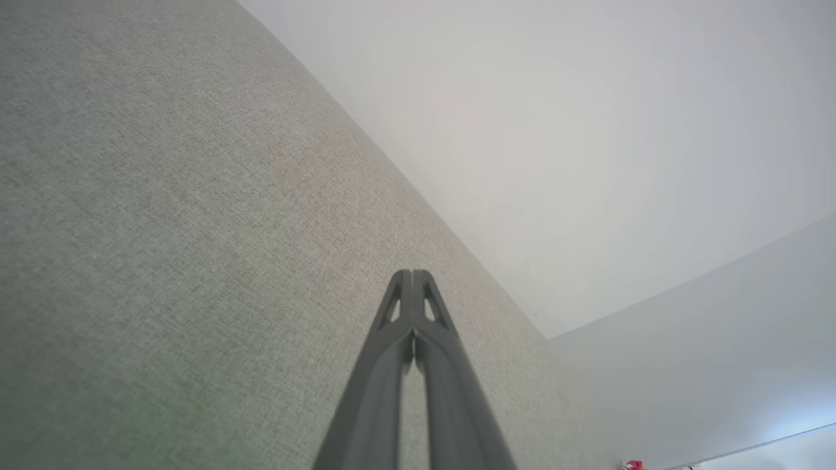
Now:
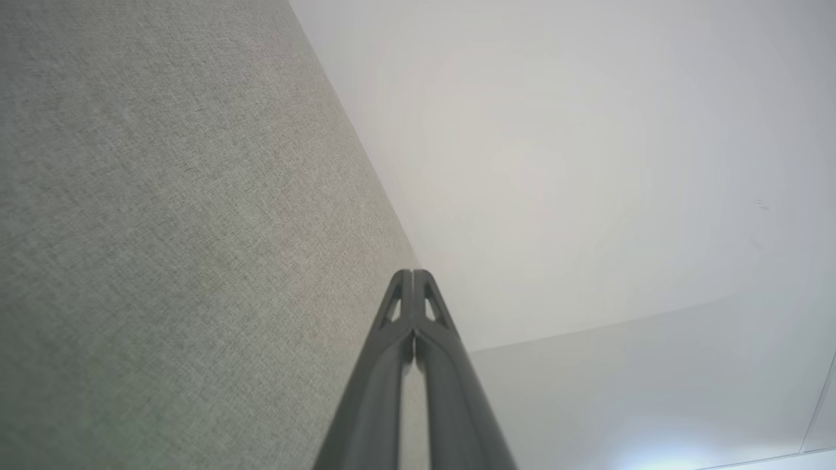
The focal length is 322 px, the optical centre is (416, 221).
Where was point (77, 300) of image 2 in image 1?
[197, 346]
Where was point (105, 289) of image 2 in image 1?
[215, 334]
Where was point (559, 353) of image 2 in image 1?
[656, 317]
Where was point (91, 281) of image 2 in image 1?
[203, 329]
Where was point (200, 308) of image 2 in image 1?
[289, 335]
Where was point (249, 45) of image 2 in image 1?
[275, 109]
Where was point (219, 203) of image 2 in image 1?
[284, 247]
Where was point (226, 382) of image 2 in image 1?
[324, 393]
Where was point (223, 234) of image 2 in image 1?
[293, 271]
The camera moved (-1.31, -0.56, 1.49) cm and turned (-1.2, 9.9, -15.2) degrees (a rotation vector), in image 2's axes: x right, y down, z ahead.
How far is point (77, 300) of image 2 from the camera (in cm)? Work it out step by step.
In image 1: (197, 346)
Lens distortion: too large to triangulate
Depth: about 11.3 cm
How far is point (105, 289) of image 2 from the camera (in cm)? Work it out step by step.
In image 1: (215, 334)
Lens distortion: too large to triangulate
Depth: about 12.2 cm
